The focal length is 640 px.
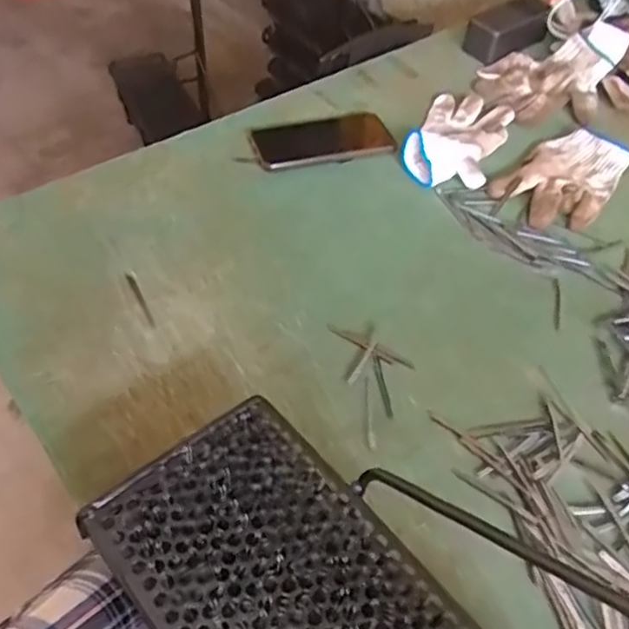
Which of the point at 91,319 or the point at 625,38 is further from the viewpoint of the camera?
the point at 625,38

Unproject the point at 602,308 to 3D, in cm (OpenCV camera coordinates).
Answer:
(28.1, -0.6, 62.8)

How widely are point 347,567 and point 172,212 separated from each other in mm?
421

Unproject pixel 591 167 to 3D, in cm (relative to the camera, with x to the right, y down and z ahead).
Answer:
(32.8, -17.5, 76.4)

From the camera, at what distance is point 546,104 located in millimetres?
849

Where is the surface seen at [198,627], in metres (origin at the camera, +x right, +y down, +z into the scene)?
(-0.065, 0.176, 0.362)

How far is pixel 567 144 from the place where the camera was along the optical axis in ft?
2.566

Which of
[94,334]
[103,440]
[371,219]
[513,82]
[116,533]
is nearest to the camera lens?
[116,533]

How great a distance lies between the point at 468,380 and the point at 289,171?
12.90 inches

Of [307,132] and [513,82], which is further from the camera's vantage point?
[513,82]

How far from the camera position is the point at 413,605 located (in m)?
0.374

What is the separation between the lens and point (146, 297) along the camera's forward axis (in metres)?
0.601

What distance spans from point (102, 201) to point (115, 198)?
0.048 feet

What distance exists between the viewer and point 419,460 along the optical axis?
0.515 m

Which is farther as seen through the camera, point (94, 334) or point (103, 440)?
point (94, 334)

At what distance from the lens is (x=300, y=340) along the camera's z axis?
581 mm

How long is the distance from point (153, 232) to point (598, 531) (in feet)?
1.575

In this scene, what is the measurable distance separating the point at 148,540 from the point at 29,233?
377mm

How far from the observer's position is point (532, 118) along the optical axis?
82.9 cm

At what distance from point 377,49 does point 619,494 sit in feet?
2.200

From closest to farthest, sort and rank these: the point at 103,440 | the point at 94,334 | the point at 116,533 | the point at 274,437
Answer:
the point at 116,533
the point at 274,437
the point at 103,440
the point at 94,334

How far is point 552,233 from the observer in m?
0.696

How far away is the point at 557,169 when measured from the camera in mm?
758
